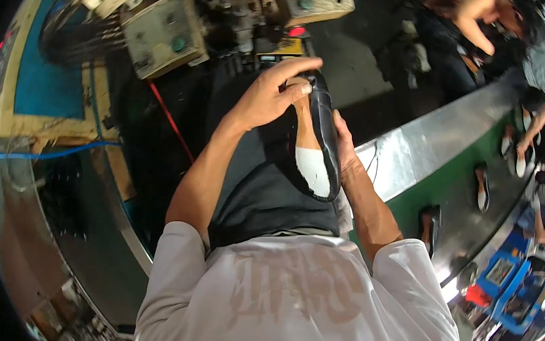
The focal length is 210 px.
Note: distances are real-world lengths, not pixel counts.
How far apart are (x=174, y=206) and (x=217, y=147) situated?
14.0 cm

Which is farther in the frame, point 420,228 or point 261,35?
point 261,35

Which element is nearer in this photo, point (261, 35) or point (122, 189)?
point (122, 189)

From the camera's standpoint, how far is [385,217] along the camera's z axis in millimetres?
381

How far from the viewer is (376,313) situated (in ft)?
0.582

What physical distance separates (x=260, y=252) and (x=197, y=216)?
13.5 cm

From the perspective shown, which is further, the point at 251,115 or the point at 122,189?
the point at 122,189

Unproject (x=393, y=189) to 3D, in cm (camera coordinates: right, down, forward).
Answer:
(43.3, 7.4, 65.2)

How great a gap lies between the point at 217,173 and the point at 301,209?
212 millimetres

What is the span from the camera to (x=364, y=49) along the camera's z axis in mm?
1233

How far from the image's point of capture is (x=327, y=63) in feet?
4.200

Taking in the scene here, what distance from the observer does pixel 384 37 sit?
1.219 meters

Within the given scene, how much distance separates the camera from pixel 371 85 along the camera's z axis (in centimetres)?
128.1

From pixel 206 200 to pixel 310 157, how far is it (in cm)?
20.4

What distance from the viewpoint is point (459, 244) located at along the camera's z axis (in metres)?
0.782

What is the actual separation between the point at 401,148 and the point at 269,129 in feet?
1.601

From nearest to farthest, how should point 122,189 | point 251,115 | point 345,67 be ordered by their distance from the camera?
point 251,115, point 122,189, point 345,67

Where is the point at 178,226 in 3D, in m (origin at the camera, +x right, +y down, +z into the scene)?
(-0.170, 0.099, 0.333)

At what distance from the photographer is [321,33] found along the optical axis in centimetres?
123.4

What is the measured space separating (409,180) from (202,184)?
0.702 metres

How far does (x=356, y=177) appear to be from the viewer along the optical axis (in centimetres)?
42.8

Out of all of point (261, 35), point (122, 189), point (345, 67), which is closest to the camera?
point (122, 189)

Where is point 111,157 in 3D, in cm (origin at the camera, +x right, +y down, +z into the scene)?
(-67.0, -4.3, 66.0)
